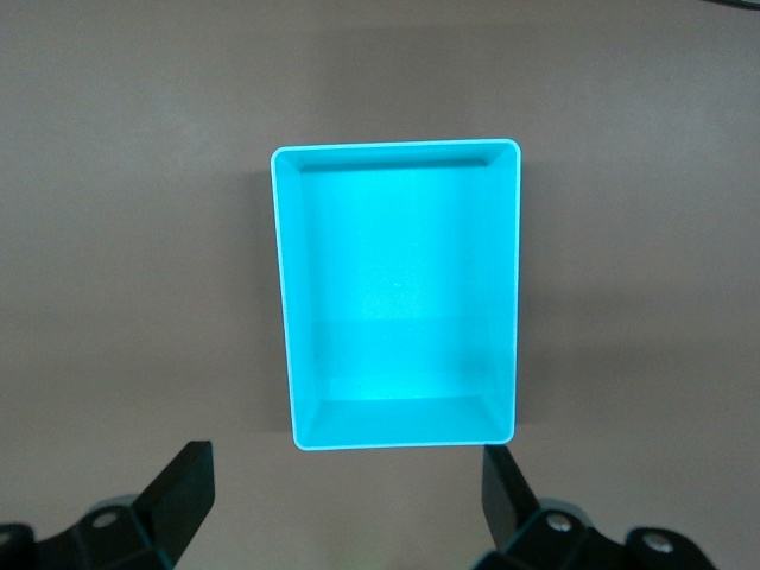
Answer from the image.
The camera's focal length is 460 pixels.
L/R of the bin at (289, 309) w.r.t. gripper	left
fingertip plane to the bin	31.4 centimetres
